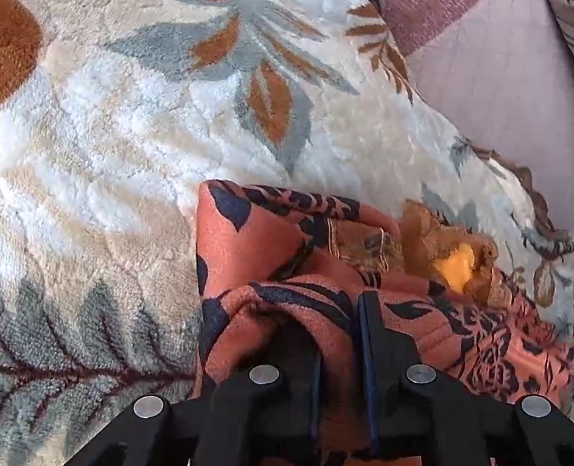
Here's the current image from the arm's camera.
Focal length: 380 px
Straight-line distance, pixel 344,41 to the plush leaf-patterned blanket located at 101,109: 20 cm.
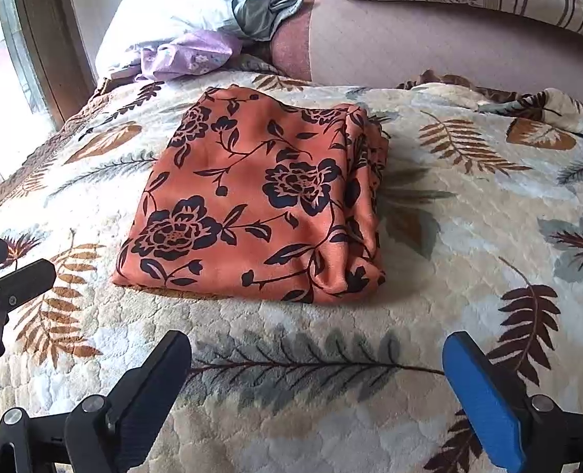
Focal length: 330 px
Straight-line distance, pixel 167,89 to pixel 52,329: 56 cm.
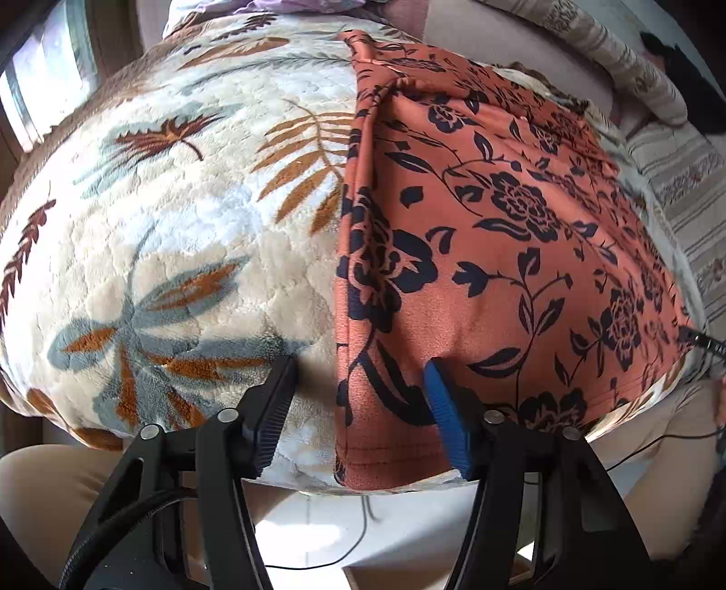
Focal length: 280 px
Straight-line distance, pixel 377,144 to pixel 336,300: 12 cm.
